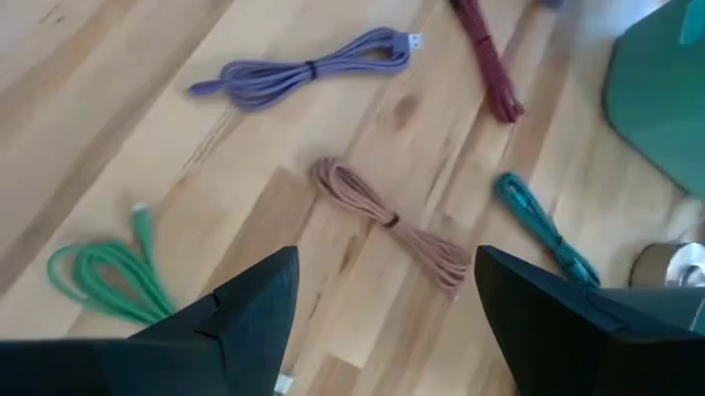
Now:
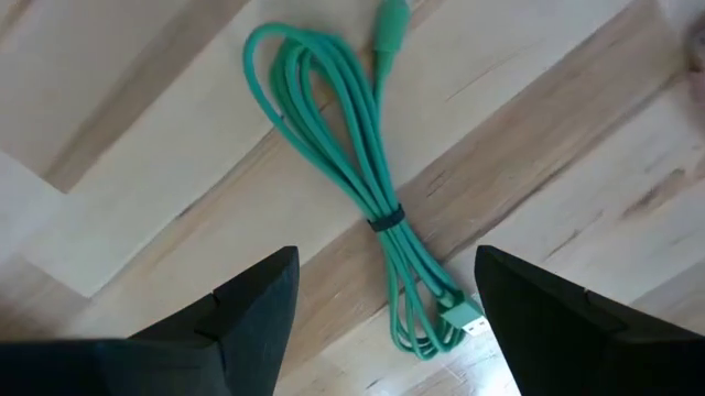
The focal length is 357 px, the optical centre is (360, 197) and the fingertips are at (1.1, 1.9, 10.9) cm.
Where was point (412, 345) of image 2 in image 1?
out of view
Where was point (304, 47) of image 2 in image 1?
[90, 255]
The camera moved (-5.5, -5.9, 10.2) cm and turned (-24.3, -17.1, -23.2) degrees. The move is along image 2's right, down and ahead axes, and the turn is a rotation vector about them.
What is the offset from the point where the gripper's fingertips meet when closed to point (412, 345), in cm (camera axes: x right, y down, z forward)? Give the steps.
Same point in image 1: out of view, so can't triangulate
Estimated depth ~ 17.7 cm
Right of the camera = (x - centre x) * depth / focal length = (412 - 360) * 17.7 / 357 = 2.6 cm
Down from the camera = (y - centre y) * depth / focal length = (345 - 197) * 17.7 / 357 = 7.3 cm
From the fingertips = (right, down, depth) - fingertips = (2.6, 7.3, 17.7) - (1.1, 1.9, 10.9) = (1.5, 5.4, 6.8) cm
Between the fingers? no
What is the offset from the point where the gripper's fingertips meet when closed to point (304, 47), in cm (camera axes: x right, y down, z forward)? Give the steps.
Same point in image 1: (90, 255)
Lens distortion: too large to triangulate
Estimated depth ~ 12.3 cm
Right of the camera = (x - centre x) * depth / focal length = (304 - 360) * 12.3 / 357 = -1.9 cm
Down from the camera = (y - centre y) * depth / focal length = (47 - 197) * 12.3 / 357 = -5.2 cm
From the fingertips = (right, down, depth) - fingertips = (-1.9, -5.2, 12.3) - (1.1, 1.9, 10.9) = (-3.0, -7.1, 1.4) cm
Between the fingers? no
